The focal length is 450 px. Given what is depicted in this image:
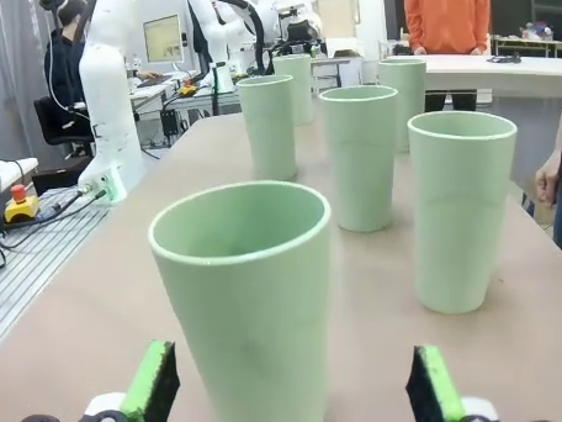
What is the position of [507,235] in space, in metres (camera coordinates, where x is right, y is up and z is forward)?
(0.225, -0.023, 0.409)

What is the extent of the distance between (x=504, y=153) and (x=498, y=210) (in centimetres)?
4.5

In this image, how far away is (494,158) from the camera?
288 millimetres

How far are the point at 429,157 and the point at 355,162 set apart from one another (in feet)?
0.59

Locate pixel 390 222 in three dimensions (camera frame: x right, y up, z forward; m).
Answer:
(0.122, -0.013, 0.492)

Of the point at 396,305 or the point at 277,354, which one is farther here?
the point at 396,305

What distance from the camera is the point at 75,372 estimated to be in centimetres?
36.8

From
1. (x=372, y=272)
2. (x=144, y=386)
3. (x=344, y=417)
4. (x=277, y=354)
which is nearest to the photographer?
(x=144, y=386)

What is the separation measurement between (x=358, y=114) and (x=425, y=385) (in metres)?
0.39

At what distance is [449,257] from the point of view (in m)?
0.32

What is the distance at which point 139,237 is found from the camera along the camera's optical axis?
2.063 feet

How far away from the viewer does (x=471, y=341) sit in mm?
300

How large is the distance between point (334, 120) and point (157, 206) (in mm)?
370

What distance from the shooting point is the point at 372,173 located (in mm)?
489

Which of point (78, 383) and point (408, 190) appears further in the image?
point (408, 190)

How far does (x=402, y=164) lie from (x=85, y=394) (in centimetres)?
51.0

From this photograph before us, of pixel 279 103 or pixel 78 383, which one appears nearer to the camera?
pixel 78 383

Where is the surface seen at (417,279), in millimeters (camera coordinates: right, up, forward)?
(112, -55, 355)

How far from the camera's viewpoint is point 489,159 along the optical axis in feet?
0.95

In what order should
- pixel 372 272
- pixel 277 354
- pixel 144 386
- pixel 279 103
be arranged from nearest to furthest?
pixel 144 386
pixel 277 354
pixel 372 272
pixel 279 103

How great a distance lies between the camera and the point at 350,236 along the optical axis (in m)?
0.49

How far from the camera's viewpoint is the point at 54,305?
0.49 meters

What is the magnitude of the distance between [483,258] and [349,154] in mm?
214
